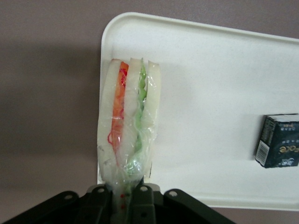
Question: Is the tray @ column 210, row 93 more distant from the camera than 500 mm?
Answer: No.

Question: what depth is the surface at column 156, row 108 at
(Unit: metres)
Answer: About 0.148 m.

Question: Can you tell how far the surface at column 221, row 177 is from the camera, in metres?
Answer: That's 0.289 m.

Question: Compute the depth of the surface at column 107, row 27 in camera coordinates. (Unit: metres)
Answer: That's 0.196 m.

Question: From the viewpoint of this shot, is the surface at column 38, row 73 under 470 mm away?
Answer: Yes.

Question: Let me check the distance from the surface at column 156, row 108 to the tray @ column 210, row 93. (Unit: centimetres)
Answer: About 11.7 cm.

